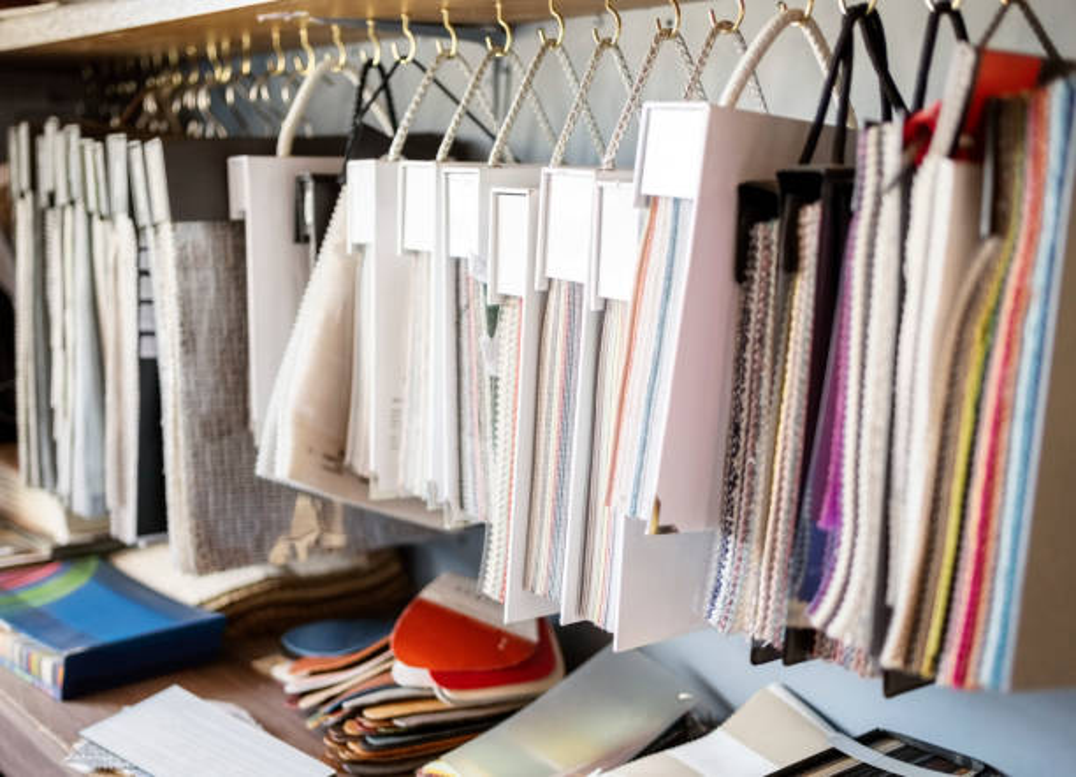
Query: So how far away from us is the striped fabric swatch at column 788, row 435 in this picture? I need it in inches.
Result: ~62.0 in
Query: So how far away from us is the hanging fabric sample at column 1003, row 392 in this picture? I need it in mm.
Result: ~1405 mm
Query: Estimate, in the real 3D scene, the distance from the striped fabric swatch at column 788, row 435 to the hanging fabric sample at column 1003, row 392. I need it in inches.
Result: ~8.7 in
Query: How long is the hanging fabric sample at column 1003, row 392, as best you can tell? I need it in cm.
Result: ~45.4 cm
